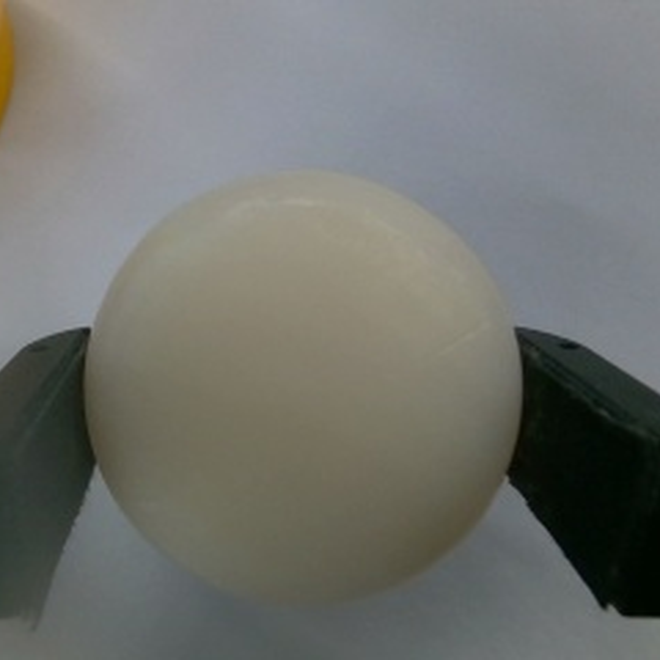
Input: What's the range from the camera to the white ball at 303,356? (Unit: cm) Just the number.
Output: 7.4
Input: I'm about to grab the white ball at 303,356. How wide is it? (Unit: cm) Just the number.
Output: 5.8
